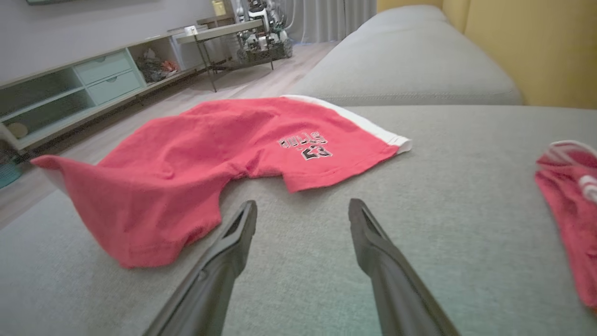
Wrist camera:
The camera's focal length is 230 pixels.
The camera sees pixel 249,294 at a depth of 6.5 in.
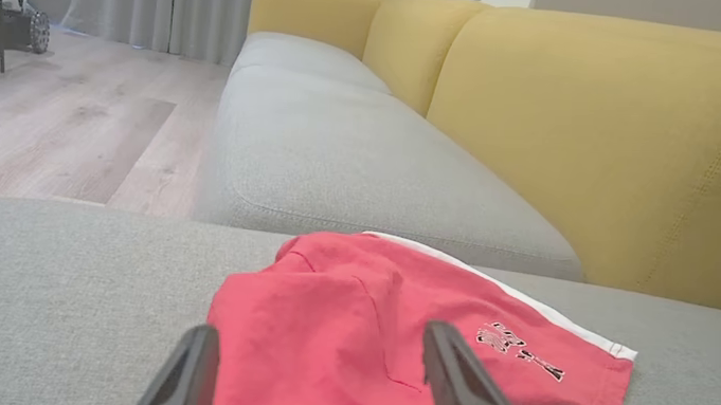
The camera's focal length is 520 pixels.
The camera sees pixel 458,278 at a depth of 16.3 in.
